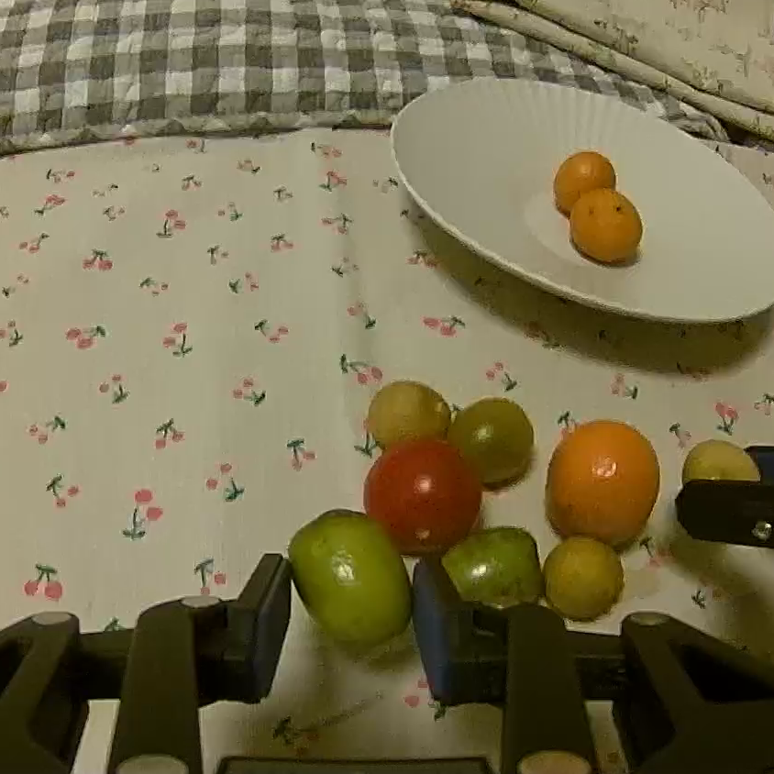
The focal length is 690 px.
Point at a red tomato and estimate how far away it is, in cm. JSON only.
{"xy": [423, 496], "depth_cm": 20.3}
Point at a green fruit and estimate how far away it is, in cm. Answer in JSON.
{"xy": [351, 588], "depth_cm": 14.7}
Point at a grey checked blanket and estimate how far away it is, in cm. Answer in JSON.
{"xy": [85, 41], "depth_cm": 34.7}
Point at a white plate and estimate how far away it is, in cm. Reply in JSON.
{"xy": [711, 272], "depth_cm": 30.3}
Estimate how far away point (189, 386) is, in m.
0.25
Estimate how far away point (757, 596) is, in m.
0.21
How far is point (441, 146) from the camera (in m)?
0.33
